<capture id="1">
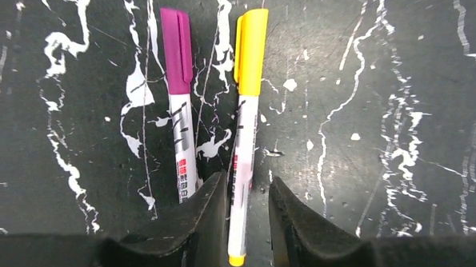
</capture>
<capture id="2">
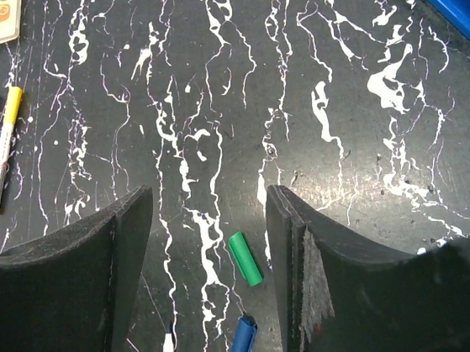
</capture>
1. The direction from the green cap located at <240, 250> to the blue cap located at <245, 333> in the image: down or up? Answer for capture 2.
Down
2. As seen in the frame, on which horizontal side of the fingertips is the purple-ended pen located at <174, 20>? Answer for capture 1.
Left
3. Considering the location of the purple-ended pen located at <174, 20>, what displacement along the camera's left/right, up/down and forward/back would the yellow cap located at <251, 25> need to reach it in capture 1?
Left by 36 millimeters, then up by 2 millimeters, then back by 2 millimeters
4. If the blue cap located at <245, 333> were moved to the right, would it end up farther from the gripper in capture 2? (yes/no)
Yes
